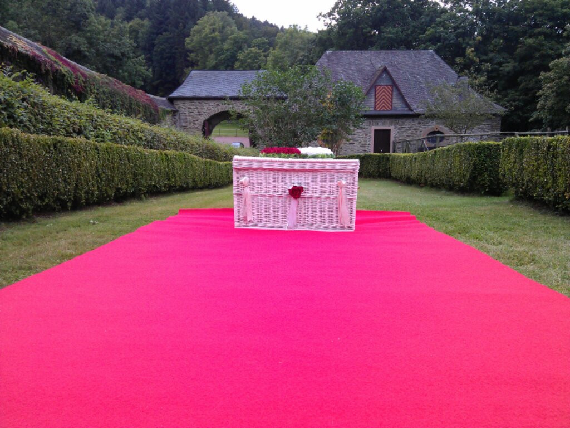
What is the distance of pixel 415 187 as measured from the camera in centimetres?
1417

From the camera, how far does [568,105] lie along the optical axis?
67.3 ft

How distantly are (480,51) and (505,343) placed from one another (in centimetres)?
3335

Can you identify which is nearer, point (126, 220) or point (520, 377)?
point (520, 377)

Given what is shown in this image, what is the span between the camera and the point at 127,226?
5309 mm

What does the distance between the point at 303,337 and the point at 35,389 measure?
104cm

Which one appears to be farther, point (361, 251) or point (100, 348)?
point (361, 251)

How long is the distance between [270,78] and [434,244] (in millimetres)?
14023

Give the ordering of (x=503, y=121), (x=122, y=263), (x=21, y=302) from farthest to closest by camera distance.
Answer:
1. (x=503, y=121)
2. (x=122, y=263)
3. (x=21, y=302)

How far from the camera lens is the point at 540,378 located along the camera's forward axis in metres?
1.59

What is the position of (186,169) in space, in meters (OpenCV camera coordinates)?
(-2.53, -1.15, 11.37)

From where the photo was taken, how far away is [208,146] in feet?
54.7

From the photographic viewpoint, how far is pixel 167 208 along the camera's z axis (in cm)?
733

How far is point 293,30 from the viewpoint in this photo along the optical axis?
5362 centimetres

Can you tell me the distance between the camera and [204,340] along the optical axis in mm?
1923

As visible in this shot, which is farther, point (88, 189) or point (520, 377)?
point (88, 189)

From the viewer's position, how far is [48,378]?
157cm

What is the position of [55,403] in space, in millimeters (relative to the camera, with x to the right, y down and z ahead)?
(-730, 602, 1409)

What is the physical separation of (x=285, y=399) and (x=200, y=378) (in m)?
0.33

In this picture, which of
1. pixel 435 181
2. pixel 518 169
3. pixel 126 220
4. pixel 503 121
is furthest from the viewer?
pixel 503 121

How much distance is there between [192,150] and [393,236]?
36.0ft

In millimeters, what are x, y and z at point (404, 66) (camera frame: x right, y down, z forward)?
(7500, -9248, 27859)

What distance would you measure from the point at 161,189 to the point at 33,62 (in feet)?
22.4
